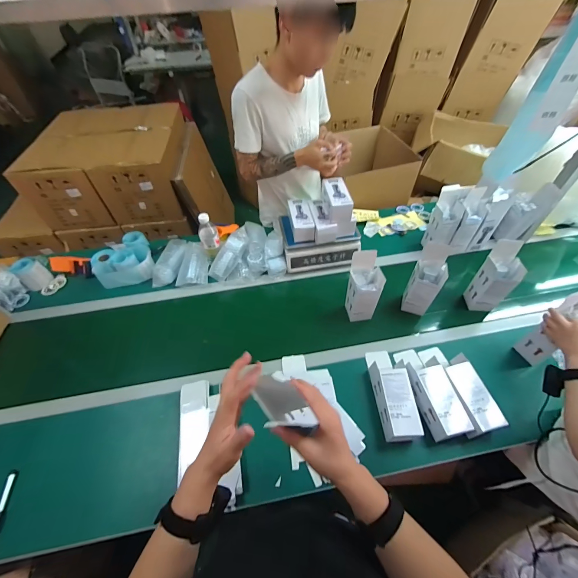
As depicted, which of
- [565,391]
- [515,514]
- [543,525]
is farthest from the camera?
[515,514]

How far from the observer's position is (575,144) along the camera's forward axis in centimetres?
90.9

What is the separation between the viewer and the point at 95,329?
1.102 m

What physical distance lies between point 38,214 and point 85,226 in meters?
0.216

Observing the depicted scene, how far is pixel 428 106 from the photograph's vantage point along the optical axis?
81.02 inches

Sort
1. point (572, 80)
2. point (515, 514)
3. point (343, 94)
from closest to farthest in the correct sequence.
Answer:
point (572, 80) < point (515, 514) < point (343, 94)

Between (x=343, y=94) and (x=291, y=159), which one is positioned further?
(x=343, y=94)

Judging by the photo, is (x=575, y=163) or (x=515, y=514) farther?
(x=515, y=514)

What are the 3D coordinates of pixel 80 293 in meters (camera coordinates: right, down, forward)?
(-0.821, 0.020, 1.131)

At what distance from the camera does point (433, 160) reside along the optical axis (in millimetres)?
1676

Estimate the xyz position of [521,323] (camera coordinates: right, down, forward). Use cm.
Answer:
(68.6, 10.2, 84.7)

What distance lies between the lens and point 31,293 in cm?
107.3

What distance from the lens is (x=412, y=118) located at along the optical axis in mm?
2104

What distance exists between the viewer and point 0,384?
0.902 m

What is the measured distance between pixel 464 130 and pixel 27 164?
2481 mm

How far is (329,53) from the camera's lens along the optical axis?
818 mm

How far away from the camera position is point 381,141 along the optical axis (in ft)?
5.083

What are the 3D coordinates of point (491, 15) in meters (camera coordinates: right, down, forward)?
(1.213, -1.633, 1.716)

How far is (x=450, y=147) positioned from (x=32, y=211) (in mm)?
2347

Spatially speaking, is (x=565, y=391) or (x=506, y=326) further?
(x=506, y=326)

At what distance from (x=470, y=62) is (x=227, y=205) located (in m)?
1.922

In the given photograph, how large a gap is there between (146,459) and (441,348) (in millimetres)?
874

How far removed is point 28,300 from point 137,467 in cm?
78.8
